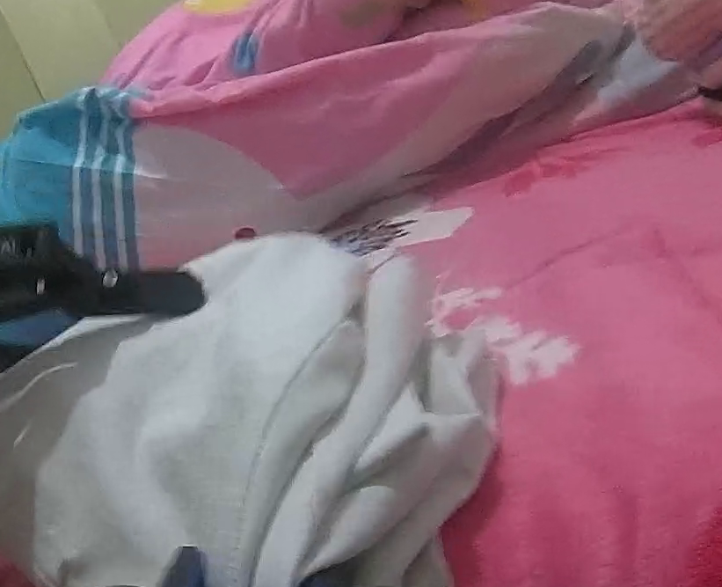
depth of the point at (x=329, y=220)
Somewhere near 654 mm.
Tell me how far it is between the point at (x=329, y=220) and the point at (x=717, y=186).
It's about 394 mm.
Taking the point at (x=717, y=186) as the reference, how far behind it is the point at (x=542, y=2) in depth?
312 mm farther.
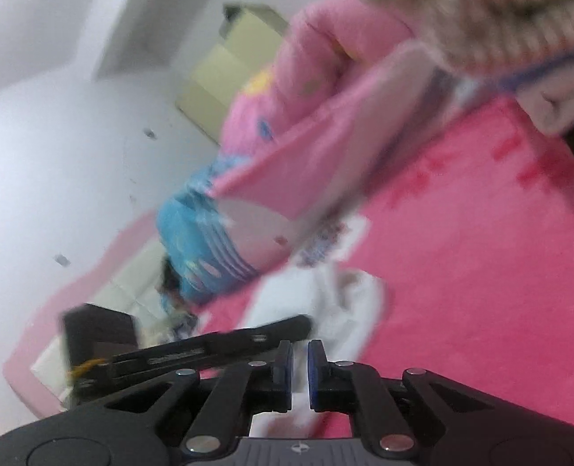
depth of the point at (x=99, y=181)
Somewhere near 1767 mm.
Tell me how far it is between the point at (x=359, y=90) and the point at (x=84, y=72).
It's about 2614 mm.
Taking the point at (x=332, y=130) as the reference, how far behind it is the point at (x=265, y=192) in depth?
94 mm farther.
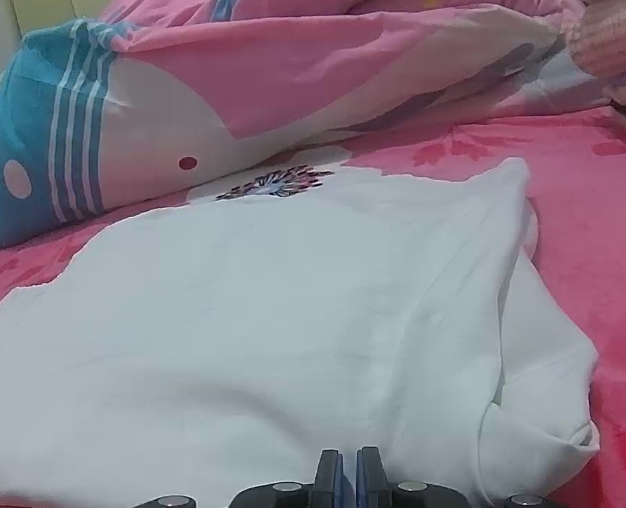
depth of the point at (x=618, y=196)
Somewhere near 294 mm.
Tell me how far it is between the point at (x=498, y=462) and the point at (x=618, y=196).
It's about 261 mm.
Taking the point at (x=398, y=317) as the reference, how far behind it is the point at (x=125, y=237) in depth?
167 mm farther.
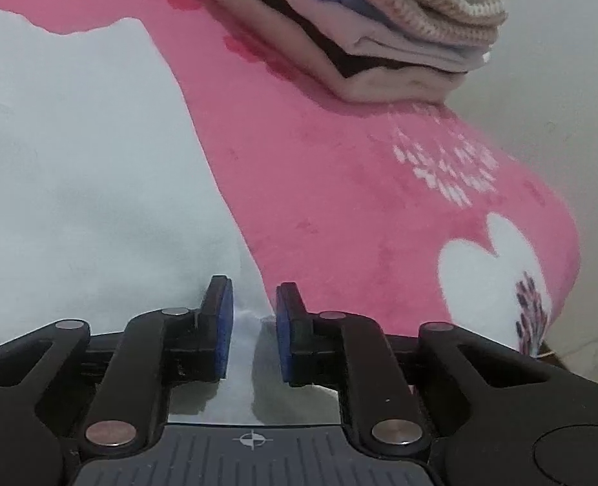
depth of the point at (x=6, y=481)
Somewhere near 49 mm.
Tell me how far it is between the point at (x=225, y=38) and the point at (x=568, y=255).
It's about 400 mm.
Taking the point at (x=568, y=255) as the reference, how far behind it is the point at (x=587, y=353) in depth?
688 mm farther.
